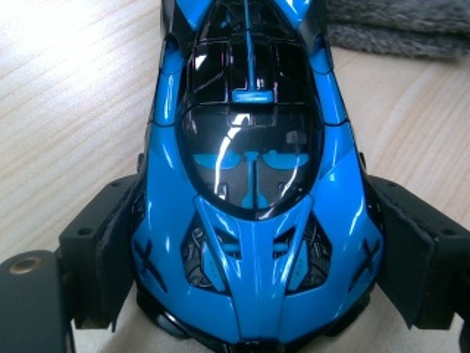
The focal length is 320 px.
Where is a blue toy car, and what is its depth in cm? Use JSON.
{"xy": [257, 239], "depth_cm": 7.2}
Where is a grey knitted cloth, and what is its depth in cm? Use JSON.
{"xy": [414, 28], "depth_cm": 14.5}
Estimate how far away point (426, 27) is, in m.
0.143
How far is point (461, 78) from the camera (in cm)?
14.3
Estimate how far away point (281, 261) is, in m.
0.071
